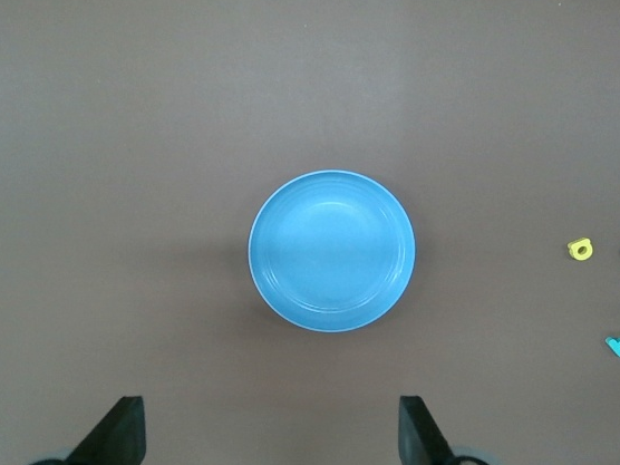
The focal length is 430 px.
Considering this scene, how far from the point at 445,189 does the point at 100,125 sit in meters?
0.419

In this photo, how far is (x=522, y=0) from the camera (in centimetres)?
48.9

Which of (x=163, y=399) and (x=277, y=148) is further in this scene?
(x=163, y=399)

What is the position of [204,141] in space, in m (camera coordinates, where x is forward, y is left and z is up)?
(0.512, 0.125, 0.108)

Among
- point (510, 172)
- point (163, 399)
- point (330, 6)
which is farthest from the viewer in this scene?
point (163, 399)

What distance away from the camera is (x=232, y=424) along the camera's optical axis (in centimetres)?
57.5

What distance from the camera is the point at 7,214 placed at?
1.726ft

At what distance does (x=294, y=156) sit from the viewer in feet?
1.694

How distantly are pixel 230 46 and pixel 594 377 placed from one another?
620mm

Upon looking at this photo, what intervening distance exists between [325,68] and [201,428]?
490mm

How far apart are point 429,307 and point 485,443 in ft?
0.697

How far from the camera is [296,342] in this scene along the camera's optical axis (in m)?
0.556

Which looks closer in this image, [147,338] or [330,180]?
[330,180]

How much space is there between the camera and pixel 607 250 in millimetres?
538

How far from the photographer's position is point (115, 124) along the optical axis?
508mm

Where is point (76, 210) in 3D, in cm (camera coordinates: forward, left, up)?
(52.6, 28.9, 2.7)

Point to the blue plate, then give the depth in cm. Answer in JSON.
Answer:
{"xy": [331, 251], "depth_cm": 52.9}

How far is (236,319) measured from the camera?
551 mm
